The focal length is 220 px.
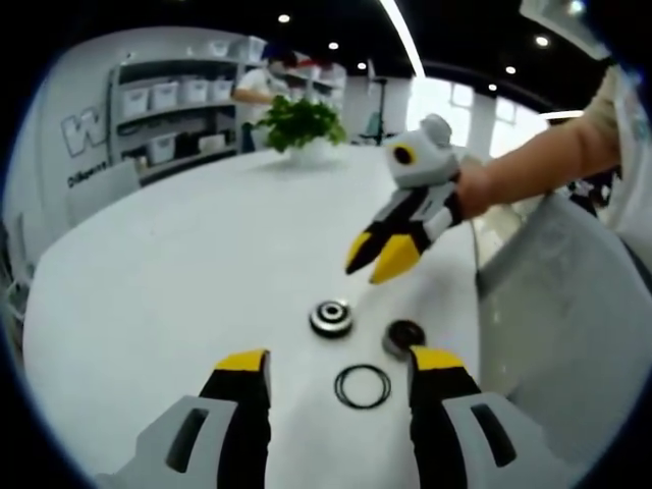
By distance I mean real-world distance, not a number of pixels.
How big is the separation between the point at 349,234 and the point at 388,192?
0.306 metres

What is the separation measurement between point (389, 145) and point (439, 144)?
2.20 inches

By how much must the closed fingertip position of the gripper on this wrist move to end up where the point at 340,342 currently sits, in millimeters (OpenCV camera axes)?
(3, 31, 82)

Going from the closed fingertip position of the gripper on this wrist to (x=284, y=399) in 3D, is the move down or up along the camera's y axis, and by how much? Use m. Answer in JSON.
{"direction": "down", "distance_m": 0.063}

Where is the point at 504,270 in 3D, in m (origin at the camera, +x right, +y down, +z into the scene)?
(0.262, 0.030, 0.256)

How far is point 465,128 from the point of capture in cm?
358.5

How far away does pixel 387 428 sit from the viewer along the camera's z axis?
12.5 centimetres

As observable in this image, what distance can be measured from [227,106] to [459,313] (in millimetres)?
2909

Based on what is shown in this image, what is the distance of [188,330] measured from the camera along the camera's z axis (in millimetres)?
185

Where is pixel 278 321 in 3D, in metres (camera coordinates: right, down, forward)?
(-0.058, 0.074, 0.214)

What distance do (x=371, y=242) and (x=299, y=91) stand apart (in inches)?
144.14

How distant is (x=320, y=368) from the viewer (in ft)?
0.568

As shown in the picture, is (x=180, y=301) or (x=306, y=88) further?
(x=306, y=88)

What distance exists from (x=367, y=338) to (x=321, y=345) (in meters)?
0.046

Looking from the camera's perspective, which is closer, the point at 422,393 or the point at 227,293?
the point at 422,393

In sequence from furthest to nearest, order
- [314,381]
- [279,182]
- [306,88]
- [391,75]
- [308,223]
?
[391,75], [306,88], [279,182], [308,223], [314,381]

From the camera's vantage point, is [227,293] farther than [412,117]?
No

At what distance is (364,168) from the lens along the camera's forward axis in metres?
0.865

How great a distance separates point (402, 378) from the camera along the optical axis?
16.5 centimetres

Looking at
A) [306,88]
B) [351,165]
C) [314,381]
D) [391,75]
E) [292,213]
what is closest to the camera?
[314,381]

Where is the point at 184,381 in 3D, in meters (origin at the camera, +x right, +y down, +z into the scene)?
(-0.137, 0.120, 0.137)

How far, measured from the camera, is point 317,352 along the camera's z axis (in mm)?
187

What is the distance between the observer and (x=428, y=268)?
30.5cm

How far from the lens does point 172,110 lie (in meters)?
1.219

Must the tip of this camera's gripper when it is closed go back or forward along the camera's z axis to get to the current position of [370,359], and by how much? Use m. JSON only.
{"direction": "forward", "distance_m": 0.068}

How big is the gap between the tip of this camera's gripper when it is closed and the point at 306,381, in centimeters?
7.5

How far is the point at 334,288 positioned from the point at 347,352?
0.089 m
